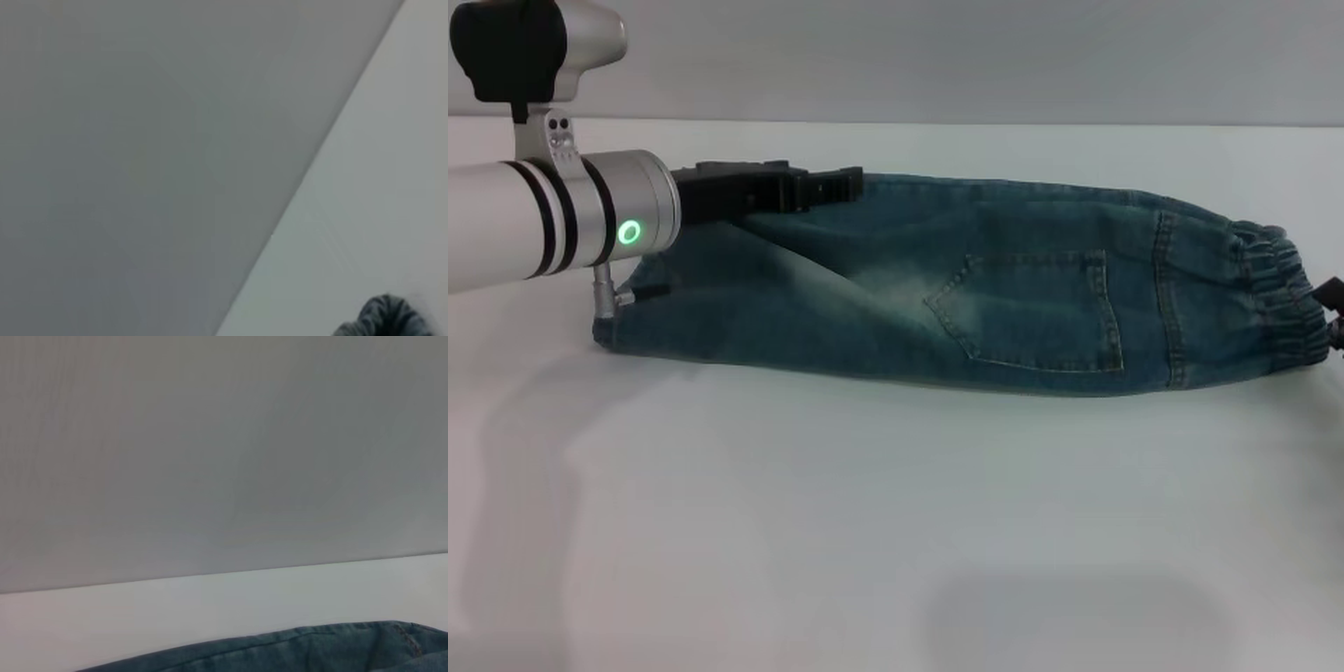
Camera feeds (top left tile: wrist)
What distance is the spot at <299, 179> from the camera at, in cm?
45.1 centimeters.
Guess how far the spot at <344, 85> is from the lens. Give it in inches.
17.1 inches.
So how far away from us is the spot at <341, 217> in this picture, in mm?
371 millimeters.
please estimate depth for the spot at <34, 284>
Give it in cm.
43.7 centimeters.
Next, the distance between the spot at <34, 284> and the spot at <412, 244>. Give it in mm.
222 millimeters.
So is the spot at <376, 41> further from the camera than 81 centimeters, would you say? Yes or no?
No.
